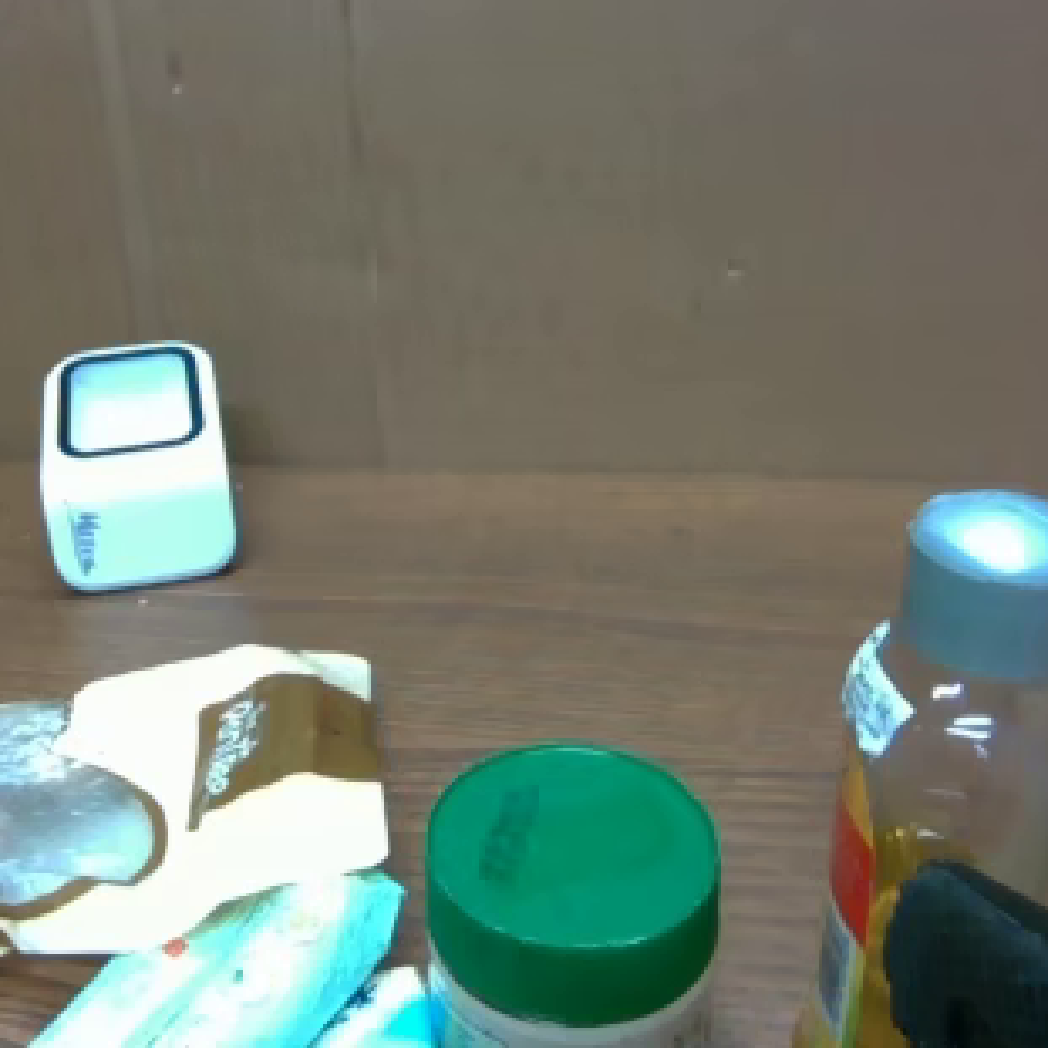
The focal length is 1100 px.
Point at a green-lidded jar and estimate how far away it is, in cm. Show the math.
Location: (574, 854)
Edges: (433, 933), (716, 933)
Size in the image = 716 - 433 = 283 px
Physical size ~ 6.0 cm
Depth = focal length * physical size / size in the image = 1100 * 6.0 / 283 = 23.3 cm
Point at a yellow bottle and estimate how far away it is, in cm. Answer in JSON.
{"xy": [972, 746], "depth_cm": 20.0}
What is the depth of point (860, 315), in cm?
56.0
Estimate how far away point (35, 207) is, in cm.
65.3
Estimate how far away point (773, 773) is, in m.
0.383
